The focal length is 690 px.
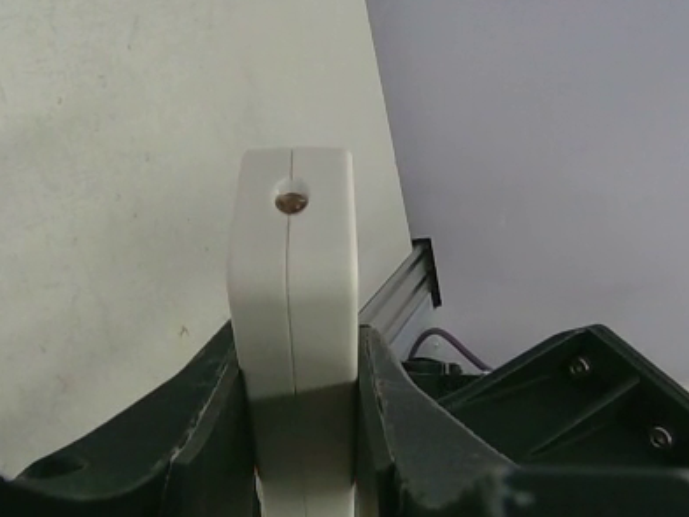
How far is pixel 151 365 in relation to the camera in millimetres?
429

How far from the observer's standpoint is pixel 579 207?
779mm

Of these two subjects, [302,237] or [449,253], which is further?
[449,253]

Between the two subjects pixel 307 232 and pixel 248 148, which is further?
pixel 248 148

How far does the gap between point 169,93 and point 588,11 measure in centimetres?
45.9

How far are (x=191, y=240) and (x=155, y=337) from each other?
7.3 cm

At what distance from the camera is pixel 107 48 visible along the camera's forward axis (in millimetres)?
407

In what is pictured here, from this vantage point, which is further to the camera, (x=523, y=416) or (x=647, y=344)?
(x=647, y=344)

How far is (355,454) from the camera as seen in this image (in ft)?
0.436

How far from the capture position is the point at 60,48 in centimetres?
37.6

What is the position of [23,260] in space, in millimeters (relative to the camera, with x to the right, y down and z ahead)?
(-165, 1, 349)

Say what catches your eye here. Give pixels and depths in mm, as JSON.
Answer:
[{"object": "white remote control", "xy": [293, 269], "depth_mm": 101}]

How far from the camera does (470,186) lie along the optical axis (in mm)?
817

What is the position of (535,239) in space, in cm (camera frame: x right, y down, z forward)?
(22.3, -2.3, 81.2)

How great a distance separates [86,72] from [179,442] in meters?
0.358

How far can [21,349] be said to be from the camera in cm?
34.6

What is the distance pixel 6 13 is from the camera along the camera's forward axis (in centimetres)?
34.6

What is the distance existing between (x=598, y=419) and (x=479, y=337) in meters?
0.699
